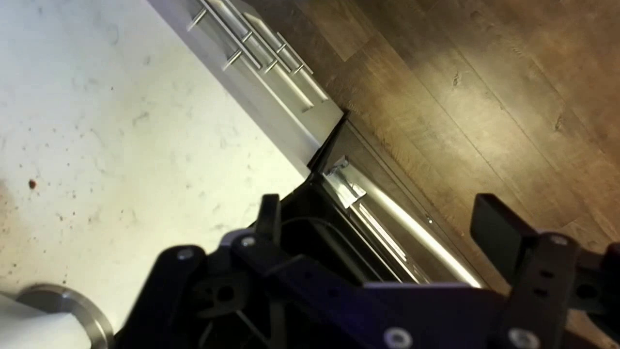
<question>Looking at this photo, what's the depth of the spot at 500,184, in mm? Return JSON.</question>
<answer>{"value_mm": 1304}</answer>
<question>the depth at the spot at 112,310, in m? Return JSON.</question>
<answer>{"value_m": 0.511}</answer>
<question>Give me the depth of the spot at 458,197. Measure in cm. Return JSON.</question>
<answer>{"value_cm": 133.9}</answer>
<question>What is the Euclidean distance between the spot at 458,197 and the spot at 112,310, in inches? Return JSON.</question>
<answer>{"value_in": 46.6}</answer>
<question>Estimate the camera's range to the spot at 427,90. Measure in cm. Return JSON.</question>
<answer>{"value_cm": 124.6}</answer>
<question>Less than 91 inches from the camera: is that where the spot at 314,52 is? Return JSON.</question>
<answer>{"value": true}</answer>
